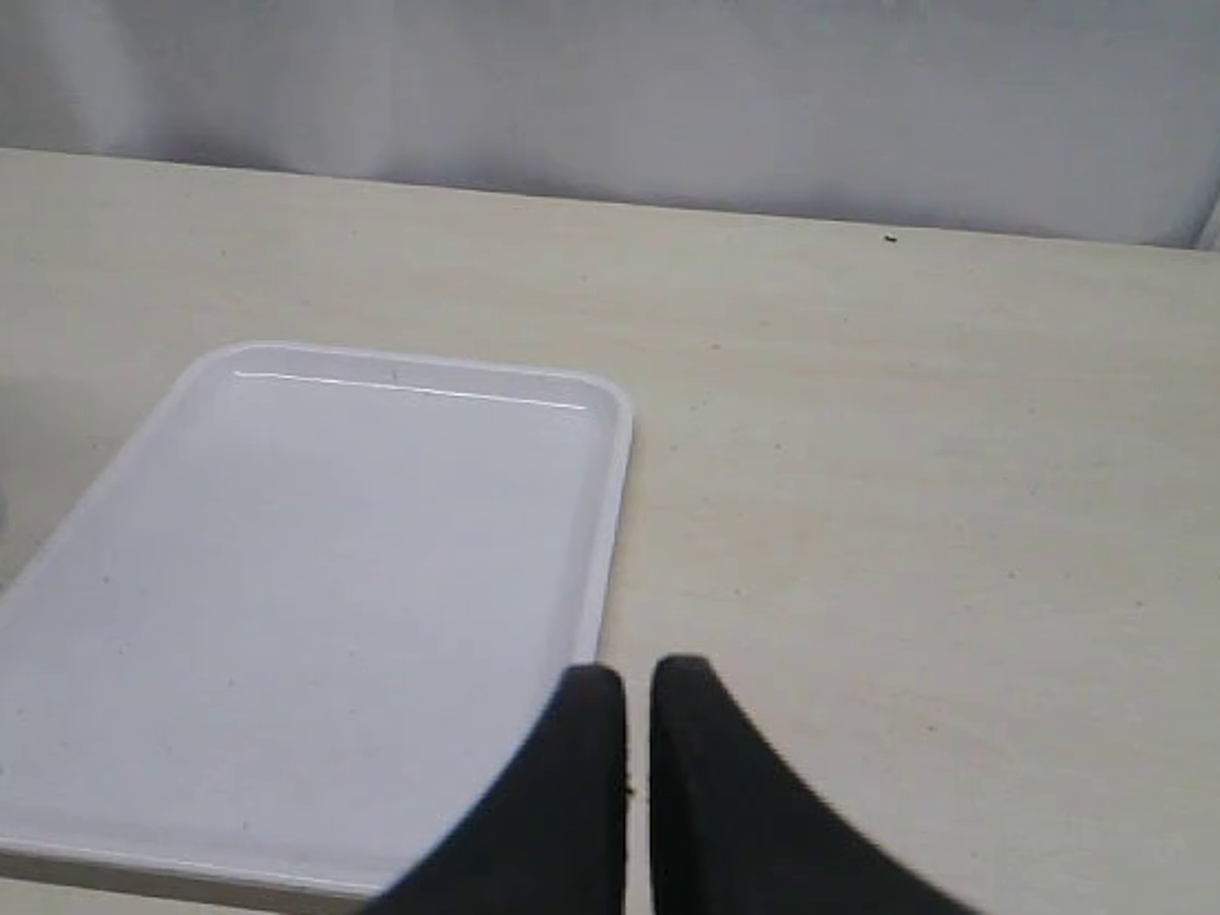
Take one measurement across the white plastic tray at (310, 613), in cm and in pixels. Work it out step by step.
Physical span ≈ 20.7 cm
Edge pixels: (20, 578), (592, 652)
Span in pixels = √((592 − 20)² + (652 − 578)²) = 577 px
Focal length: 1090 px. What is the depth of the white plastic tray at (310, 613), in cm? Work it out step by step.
Distance from the camera = focal length × physical span ÷ span in pixels = 1090 × 20.7 ÷ 577 = 39.1 cm
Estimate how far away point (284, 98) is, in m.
0.692
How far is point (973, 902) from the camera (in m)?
0.317
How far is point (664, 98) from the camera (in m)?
0.656
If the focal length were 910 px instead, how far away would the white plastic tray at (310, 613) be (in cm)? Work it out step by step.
Distance from the camera = focal length × physical span ÷ span in pixels = 910 × 20.7 ÷ 577 = 32.6 cm
